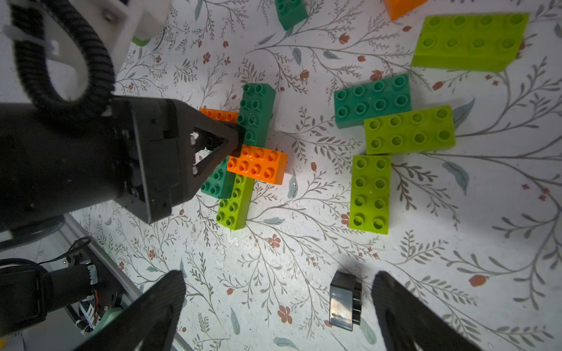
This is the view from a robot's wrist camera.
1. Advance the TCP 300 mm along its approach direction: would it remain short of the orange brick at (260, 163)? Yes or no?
No
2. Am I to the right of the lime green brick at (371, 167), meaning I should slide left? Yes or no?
No
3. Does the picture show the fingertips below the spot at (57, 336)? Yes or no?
No.
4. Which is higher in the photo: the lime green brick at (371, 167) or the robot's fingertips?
The lime green brick at (371, 167) is higher in the photo.
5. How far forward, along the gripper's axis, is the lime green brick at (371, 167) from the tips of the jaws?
For the fingertips to be even with the lime green brick at (371, 167), the arm must advance 0.10 m.
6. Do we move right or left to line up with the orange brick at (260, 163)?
In this image, the orange brick at (260, 163) sits on the gripper's left.
